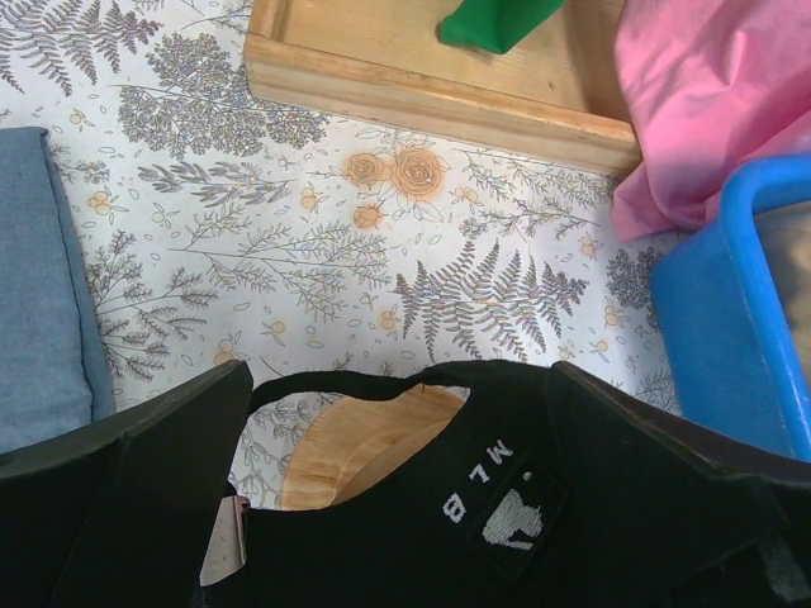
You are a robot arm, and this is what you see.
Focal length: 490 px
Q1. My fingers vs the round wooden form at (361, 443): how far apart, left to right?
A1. 2.6 cm left

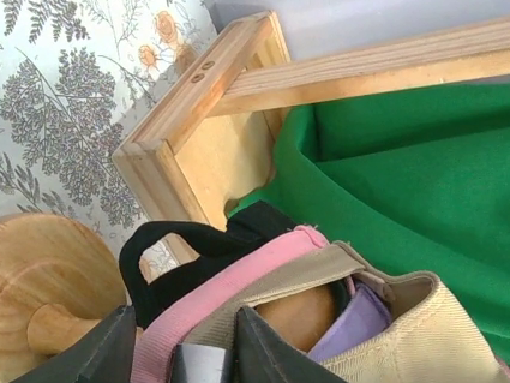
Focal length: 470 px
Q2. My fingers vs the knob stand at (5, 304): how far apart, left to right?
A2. 10.9 cm left

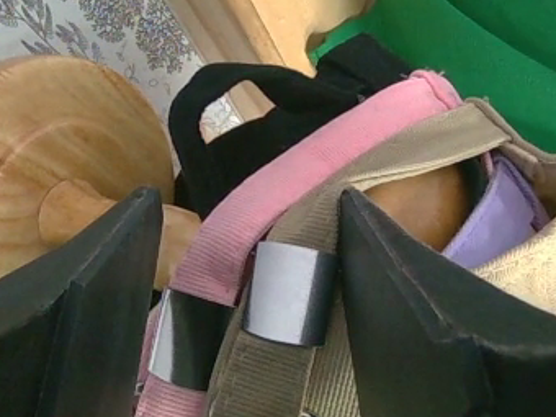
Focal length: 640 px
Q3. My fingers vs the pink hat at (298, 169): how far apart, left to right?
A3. 1.2 cm right

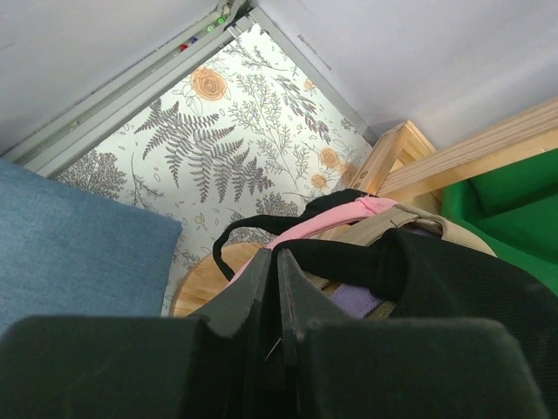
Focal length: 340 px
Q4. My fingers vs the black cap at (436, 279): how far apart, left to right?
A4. 6.6 cm right

